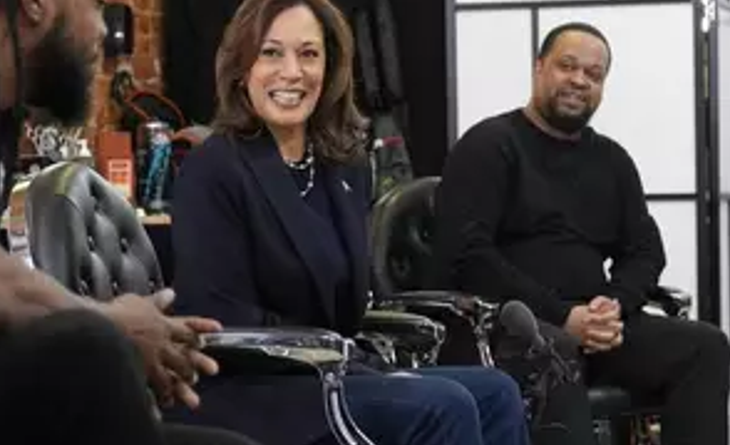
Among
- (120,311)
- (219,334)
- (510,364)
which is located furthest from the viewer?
(510,364)

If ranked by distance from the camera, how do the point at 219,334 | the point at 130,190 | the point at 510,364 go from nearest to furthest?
the point at 219,334
the point at 510,364
the point at 130,190

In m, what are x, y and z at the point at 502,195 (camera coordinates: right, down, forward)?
(0.30, -0.06, 4.19)

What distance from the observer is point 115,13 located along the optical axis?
5505 mm

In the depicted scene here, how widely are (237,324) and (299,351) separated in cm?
26

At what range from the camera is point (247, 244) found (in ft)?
9.59

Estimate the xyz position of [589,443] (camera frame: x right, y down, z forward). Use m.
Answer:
(0.45, 0.45, 3.80)

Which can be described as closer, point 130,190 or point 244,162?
point 244,162

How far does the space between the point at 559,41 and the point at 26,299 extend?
2785mm

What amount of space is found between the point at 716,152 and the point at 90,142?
1.83m

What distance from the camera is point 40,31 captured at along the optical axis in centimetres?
196

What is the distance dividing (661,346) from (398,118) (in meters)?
1.74

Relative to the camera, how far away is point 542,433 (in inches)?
149

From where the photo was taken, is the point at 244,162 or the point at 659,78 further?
the point at 659,78

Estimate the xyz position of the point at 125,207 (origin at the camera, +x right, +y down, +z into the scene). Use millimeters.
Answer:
(-373, -24, 2894)

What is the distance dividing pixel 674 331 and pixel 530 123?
58 centimetres

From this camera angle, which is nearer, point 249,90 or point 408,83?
point 249,90

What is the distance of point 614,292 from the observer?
431 cm

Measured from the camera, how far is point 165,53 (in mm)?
5962

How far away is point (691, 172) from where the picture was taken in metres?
5.55

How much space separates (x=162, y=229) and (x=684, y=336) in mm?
1361

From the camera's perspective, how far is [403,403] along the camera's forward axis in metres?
2.77

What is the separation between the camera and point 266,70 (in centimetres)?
310
